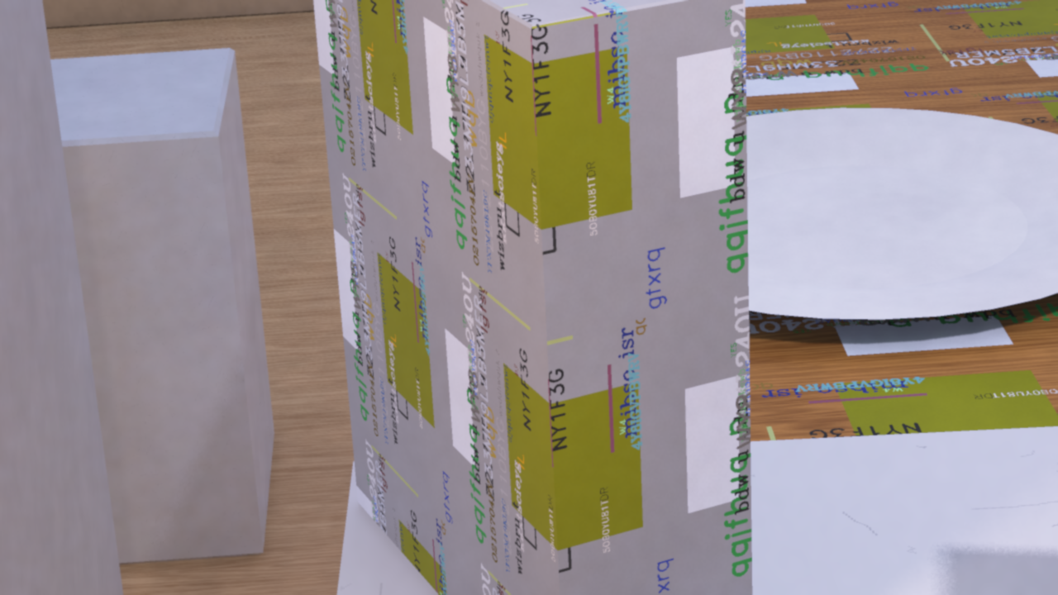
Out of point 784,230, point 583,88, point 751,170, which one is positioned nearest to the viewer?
point 583,88

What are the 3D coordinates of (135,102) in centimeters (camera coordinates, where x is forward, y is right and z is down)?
(199.9, -33.7, -16.8)

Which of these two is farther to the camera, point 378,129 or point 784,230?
point 784,230

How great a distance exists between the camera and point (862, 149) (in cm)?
115.7

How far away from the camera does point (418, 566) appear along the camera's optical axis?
805 mm

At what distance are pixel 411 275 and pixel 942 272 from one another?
350mm

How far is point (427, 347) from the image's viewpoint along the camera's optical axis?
0.748 meters

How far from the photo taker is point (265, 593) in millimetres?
2015

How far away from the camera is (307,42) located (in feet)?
11.505

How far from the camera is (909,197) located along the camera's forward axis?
1105 mm

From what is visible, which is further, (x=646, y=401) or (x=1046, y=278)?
(x=1046, y=278)

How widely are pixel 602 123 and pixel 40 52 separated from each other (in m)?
1.139

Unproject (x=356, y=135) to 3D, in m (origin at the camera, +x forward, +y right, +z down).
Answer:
(0.768, -0.057, -0.053)

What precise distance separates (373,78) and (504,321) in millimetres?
106

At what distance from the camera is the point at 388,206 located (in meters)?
0.753

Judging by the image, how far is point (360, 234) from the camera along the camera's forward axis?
78.6cm

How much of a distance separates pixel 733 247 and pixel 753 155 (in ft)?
1.603
